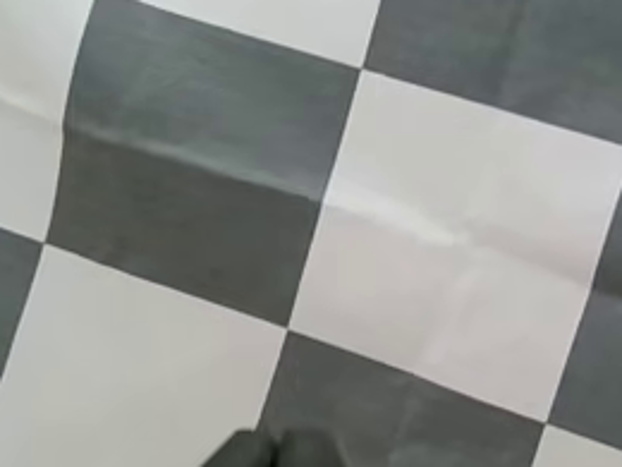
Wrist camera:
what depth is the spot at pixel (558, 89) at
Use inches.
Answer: Approximately 19.1 inches
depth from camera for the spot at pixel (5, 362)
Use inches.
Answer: Approximately 22.5 inches
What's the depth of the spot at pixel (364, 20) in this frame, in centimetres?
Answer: Approximately 50.9 centimetres
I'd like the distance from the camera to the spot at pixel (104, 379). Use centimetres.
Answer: Approximately 56.3 centimetres
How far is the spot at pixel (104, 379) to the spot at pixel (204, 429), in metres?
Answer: Approximately 0.067 metres
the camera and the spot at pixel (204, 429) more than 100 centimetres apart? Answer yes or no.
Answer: No
